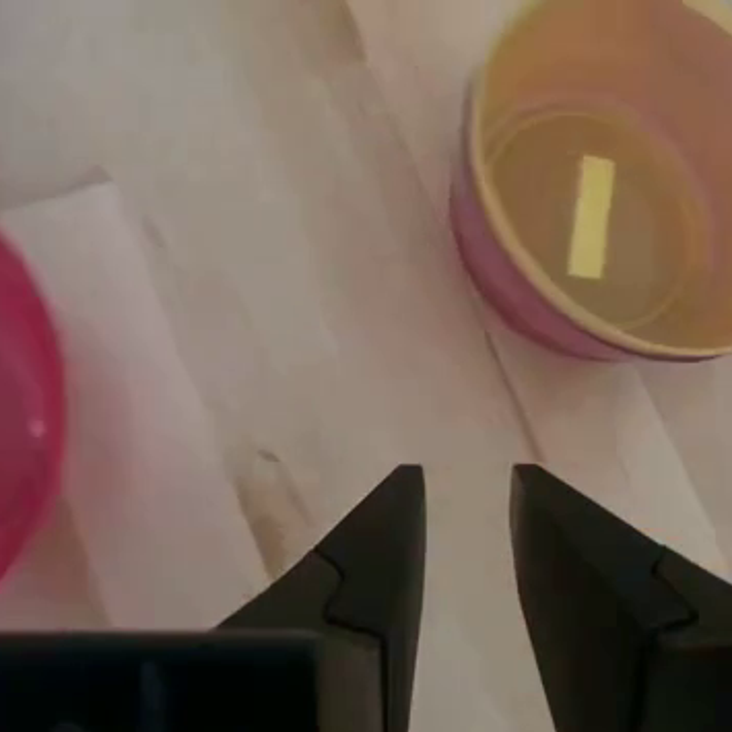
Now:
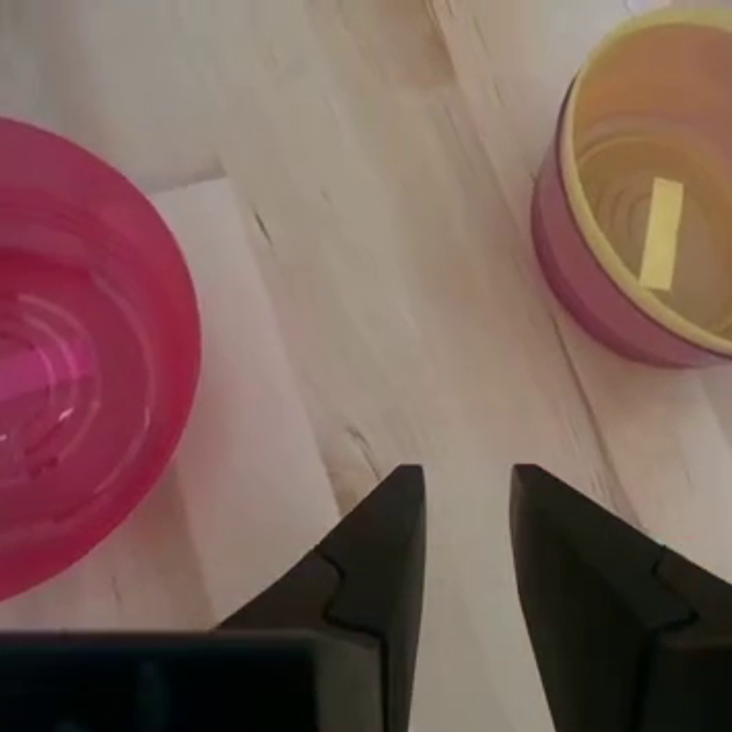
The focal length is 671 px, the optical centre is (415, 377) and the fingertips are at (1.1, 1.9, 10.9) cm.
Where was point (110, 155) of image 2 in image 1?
out of view
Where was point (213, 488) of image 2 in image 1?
[113, 524]
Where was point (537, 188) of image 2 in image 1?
[453, 176]
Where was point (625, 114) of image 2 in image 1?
[549, 87]
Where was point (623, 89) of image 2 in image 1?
[544, 59]
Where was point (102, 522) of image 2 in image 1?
out of view
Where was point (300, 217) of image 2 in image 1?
[195, 222]
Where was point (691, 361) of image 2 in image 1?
[622, 358]
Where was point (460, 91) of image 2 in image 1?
[371, 69]
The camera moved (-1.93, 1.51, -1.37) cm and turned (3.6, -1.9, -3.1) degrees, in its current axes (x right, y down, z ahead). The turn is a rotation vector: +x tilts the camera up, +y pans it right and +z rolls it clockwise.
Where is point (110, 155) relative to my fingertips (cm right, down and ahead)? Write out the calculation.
Match in image 1: out of view, so can't triangulate
Depth by eye: about 21.3 cm
Right of the camera = (x - centre x) * depth / focal length = (110 - 415) * 21.3 / 671 = -9.7 cm
Down from the camera = (y - centre y) * depth / focal length = (155 - 377) * 21.3 / 671 = -7.0 cm
Offset = (right, down, depth) - fingertips = (-9.7, -7.0, 21.3) - (1.1, 1.9, 10.9) = (-10.8, -8.9, 10.4) cm
Between the fingers? no
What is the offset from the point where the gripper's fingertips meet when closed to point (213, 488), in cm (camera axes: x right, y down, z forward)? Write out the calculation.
Match in image 1: (113, 524)
Lens distortion: small
With the camera's turn undone = (113, 524) rotated by (-3.6, 1.9, 3.1) degrees = (126, 550)
Disparity in x = 126 - 213 = -87 px
Pixels from centre = 126 - 415 = -289 px
Depth = (focal length * move right - pixels from centre * move ahead) / disparity = (671 * (-1.93) - (-289) * (-1.37)) / (-87) = (-1295.03 - 395.93) / (-87) = -1690.96 / (-87) = 19.4 cm
Right of the camera = (x - centre x) * depth / focal length = (213 - 415) * 19.4 / 671 = -5.8 cm
Down from the camera = (y - centre y) * depth / focal length = (488 - 377) * 19.4 / 671 = 3.2 cm
Offset = (right, down, depth) - fingertips = (-5.8, 3.2, 19.4) - (1.1, 1.9, 10.9) = (-6.9, 1.3, 8.5) cm
Between the fingers? no
